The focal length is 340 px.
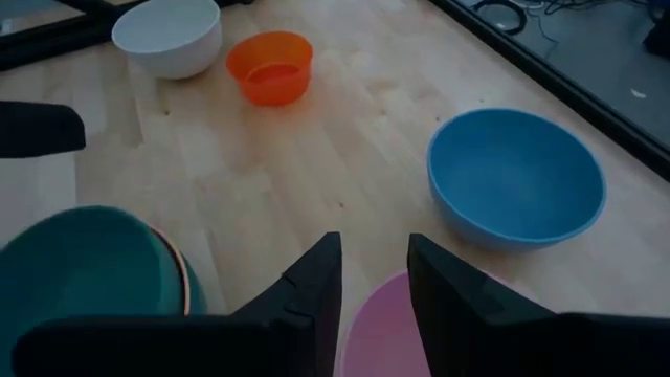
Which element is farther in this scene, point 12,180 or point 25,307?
point 12,180

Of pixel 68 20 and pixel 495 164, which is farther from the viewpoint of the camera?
pixel 68 20

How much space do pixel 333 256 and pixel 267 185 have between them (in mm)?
319

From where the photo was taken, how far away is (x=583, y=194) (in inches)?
11.99

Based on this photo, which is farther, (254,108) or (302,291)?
(254,108)

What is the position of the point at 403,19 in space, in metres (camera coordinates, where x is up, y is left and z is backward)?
(0.293, -0.112, -0.580)

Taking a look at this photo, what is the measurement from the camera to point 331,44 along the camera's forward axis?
54.8 centimetres

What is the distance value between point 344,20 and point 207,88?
0.867 feet

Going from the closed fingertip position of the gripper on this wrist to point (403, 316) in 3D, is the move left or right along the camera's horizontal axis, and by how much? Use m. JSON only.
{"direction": "right", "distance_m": 0.042}

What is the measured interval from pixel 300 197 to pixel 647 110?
1.829 m

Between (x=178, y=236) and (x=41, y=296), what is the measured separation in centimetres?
12.0

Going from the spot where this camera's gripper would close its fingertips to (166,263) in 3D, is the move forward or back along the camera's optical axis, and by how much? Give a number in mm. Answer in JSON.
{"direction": "forward", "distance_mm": 123}

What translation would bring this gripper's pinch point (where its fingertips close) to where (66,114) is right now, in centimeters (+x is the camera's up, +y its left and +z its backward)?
(6.1, 16.4, -8.1)

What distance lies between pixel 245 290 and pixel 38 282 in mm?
163

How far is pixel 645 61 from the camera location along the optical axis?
1.672 m

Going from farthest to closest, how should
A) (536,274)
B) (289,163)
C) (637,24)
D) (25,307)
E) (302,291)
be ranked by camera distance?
(637,24)
(289,163)
(536,274)
(25,307)
(302,291)

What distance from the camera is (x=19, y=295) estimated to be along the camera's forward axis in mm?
263

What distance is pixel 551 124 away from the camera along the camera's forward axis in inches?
13.00

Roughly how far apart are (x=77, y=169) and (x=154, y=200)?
12.7 centimetres

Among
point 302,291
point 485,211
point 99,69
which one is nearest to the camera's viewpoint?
point 302,291

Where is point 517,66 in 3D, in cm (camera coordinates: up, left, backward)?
(18.1, -26.2, -49.2)

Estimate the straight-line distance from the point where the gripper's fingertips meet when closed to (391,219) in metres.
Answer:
0.257

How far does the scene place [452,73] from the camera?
0.491 m

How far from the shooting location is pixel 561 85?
1.455ft

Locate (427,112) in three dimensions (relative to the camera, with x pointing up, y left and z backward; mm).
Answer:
(103, -119, -449)

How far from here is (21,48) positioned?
563 mm

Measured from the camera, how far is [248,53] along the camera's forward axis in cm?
49.2
